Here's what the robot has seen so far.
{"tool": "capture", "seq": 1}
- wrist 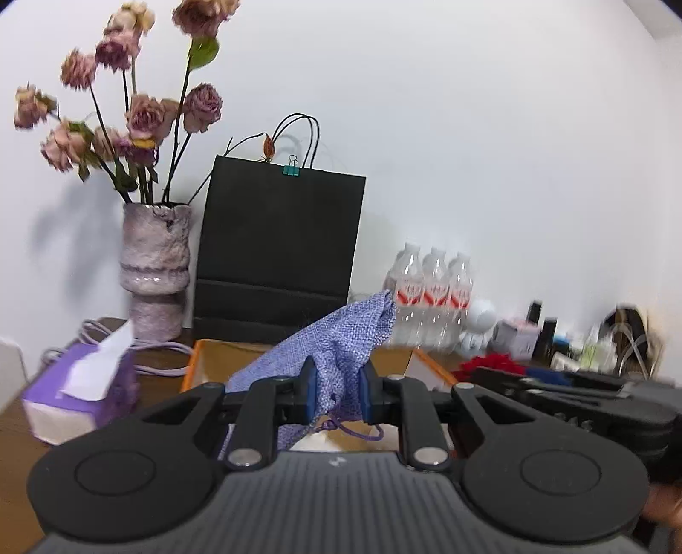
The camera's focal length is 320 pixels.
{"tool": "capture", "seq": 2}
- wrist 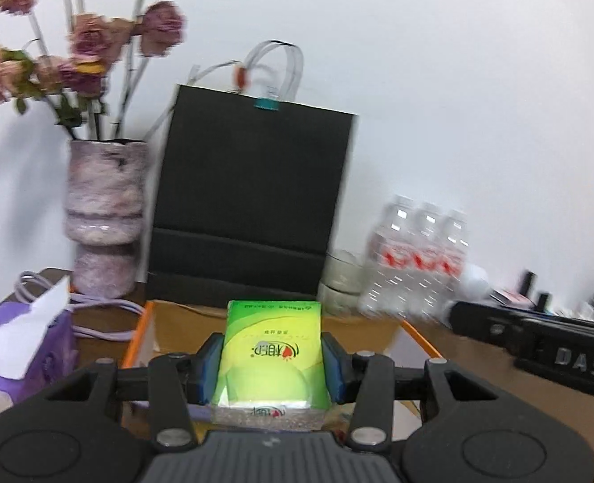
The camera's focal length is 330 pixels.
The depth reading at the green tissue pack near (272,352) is 14 cm.
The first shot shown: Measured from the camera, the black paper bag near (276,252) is 51 cm away.
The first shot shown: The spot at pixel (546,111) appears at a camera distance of 65 cm.
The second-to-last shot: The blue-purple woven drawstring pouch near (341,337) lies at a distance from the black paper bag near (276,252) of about 39 cm.
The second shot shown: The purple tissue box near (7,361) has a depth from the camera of 17 cm.
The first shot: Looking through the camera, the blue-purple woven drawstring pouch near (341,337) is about 13 cm away.
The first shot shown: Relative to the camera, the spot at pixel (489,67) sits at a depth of 59 cm.
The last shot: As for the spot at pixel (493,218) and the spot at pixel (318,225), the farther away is the spot at pixel (493,218).
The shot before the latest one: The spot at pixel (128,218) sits 43 cm from the camera.
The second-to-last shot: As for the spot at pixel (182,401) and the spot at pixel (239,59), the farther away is the spot at pixel (239,59).
